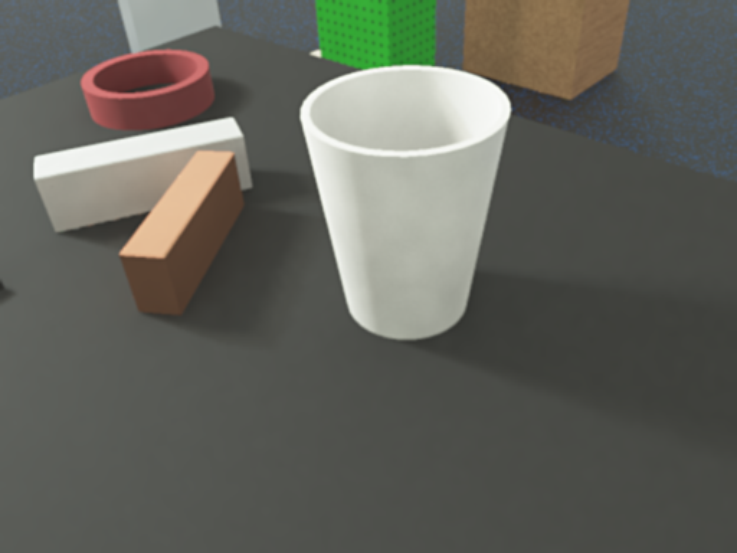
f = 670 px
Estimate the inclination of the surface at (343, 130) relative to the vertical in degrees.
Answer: 7
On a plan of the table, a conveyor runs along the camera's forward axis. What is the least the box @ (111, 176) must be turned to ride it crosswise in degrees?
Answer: 21
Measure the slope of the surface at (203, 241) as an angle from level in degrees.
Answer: 90
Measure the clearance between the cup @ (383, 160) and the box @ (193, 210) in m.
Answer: 0.071
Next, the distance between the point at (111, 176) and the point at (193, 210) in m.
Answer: 0.077
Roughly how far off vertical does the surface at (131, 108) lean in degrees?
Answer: 0
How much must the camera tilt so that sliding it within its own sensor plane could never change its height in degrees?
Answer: 52
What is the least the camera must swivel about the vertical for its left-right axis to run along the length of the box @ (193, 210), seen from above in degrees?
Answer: 80
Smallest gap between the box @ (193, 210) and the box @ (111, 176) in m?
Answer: 0.006
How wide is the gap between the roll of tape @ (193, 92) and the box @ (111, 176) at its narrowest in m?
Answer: 0.085
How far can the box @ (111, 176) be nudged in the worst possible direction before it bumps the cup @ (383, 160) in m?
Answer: 0.105
